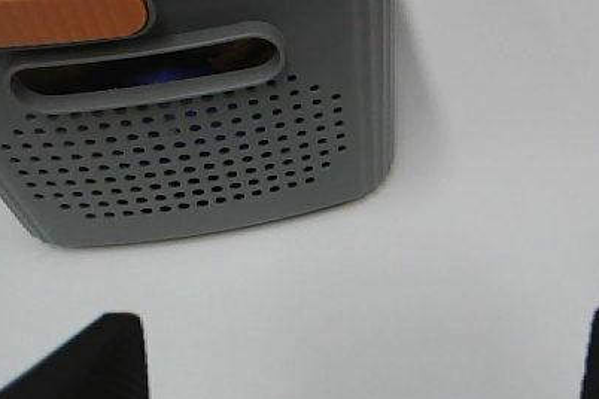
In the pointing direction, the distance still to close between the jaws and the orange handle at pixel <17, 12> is 19.2 cm.
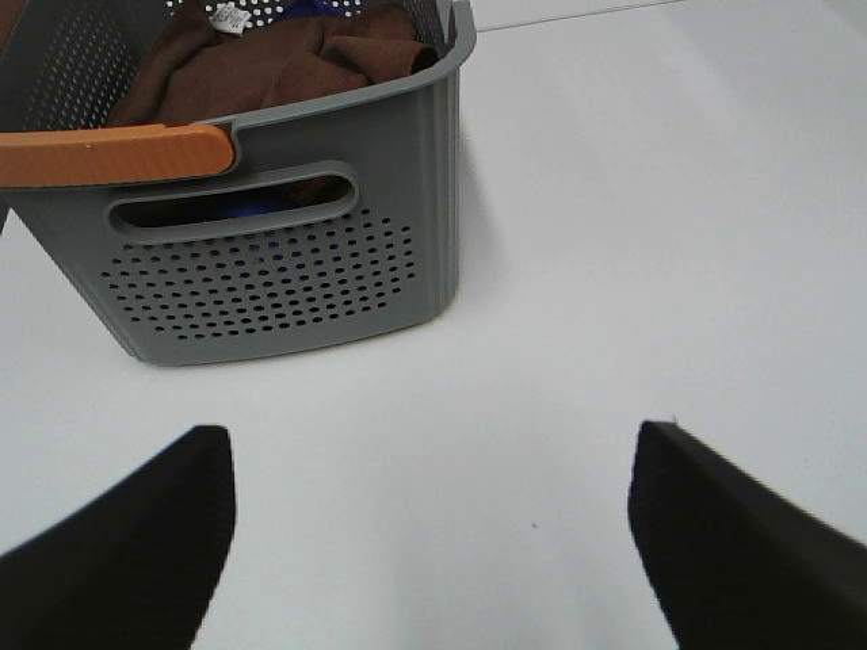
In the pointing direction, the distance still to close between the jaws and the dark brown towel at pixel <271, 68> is 34.6 cm.
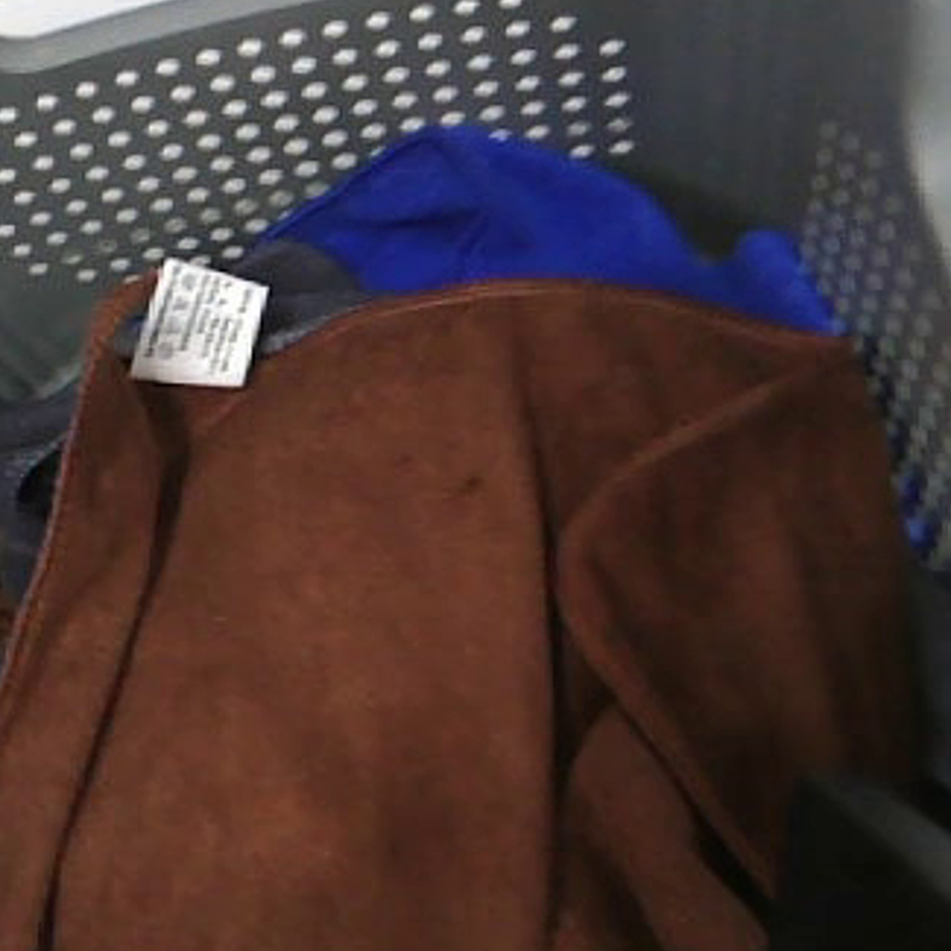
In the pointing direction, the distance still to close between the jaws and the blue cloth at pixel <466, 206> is 27.4 cm.
